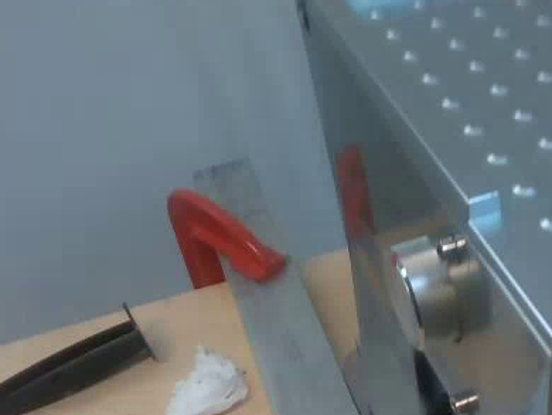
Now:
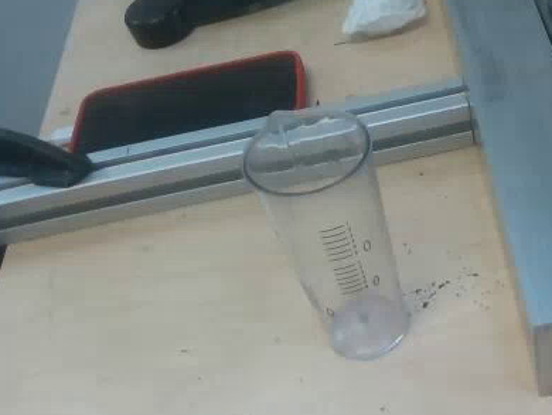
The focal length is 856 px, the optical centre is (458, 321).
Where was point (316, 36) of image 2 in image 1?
out of view
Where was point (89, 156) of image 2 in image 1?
out of view
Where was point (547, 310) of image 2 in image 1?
out of view
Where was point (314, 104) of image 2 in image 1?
out of view
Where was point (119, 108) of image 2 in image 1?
out of view
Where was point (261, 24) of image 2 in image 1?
[77, 412]
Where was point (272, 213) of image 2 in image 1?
out of view
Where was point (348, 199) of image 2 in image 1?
out of view
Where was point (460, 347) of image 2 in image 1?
out of view
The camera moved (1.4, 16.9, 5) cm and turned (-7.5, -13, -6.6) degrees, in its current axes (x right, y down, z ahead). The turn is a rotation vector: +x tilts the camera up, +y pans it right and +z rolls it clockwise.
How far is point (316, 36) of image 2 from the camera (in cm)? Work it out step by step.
In image 1: out of view, so can't triangulate
Estimated depth: about 60.0 cm
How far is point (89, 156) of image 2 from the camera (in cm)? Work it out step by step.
In image 1: out of view, so can't triangulate
Estimated depth: about 50.9 cm
